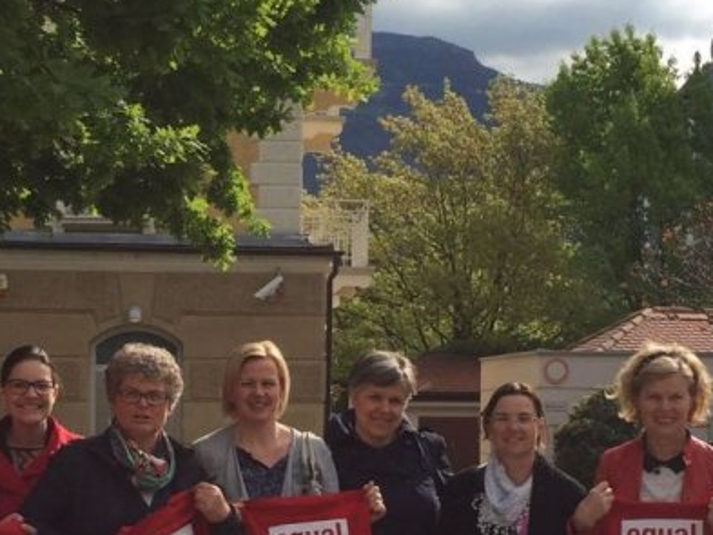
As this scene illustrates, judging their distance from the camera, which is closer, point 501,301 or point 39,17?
point 39,17

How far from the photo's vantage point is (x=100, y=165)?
9.91 m

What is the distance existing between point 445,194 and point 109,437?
4675 centimetres

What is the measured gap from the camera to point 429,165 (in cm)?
5393

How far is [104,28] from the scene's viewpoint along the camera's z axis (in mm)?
8164

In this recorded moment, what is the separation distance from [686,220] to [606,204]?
7574 mm

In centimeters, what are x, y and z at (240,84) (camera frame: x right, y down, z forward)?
(-66, -104, 1012)

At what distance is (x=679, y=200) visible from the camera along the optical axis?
170 ft

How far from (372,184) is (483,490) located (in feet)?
155

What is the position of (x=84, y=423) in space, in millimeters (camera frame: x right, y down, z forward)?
(-3443, 1973, 22483)

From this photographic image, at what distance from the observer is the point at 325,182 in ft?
187

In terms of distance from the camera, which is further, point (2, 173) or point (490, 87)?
point (490, 87)

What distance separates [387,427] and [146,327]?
16.1m

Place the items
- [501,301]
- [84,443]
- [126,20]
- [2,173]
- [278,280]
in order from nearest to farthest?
[84,443] < [126,20] < [2,173] < [278,280] < [501,301]

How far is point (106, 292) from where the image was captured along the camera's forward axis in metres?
22.8

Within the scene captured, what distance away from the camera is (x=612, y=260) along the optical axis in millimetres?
51846

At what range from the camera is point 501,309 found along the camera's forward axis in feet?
172

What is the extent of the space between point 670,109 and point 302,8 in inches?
1733

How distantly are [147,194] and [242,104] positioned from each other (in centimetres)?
81

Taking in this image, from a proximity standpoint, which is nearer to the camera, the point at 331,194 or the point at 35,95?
the point at 35,95

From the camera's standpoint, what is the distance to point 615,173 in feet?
171

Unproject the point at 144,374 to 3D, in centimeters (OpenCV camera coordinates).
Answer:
(-78, 39, 652)

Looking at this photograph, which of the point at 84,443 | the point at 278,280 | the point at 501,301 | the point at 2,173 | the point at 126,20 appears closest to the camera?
the point at 84,443
